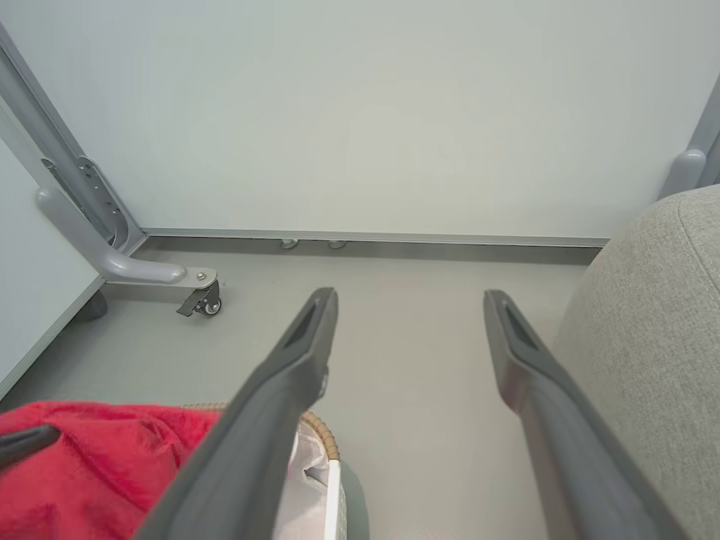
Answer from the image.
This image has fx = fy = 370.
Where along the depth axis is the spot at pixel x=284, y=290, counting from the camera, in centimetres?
70.6 cm.

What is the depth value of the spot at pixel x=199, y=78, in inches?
20.8 in.

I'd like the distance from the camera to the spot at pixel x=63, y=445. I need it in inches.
7.8 in.

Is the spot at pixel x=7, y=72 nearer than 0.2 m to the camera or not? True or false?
False.

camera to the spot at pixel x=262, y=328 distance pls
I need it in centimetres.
64.8 cm.

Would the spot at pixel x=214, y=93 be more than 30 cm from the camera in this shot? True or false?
True.

